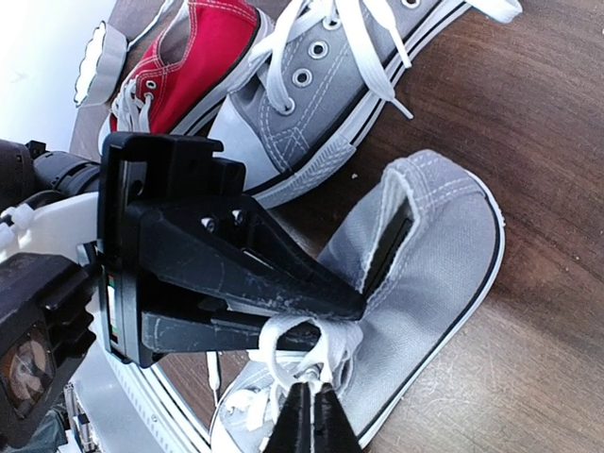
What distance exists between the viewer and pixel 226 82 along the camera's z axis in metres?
0.202

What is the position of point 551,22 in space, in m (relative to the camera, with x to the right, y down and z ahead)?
(0.125, -0.103, 0.107)

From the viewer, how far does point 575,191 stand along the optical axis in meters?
0.109

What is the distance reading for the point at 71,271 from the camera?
0.226ft

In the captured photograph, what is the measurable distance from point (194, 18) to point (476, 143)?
7.28 inches

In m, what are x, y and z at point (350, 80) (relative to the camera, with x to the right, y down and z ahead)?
(0.020, -0.065, 0.134)

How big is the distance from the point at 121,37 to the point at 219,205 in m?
0.437

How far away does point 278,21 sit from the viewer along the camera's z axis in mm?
124

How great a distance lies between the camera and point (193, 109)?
0.730ft

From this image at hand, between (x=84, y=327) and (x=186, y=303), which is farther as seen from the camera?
(x=186, y=303)

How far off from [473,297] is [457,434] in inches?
3.49

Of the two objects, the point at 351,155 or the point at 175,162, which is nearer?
the point at 175,162

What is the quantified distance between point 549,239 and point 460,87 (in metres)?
0.086

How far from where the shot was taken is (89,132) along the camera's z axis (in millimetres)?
462

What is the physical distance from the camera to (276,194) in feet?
0.566

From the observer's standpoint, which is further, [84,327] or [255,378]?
[255,378]

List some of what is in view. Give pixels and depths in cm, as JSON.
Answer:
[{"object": "grey shoe", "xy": [444, 274], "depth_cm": 11.3}]

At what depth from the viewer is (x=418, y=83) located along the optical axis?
0.152 metres
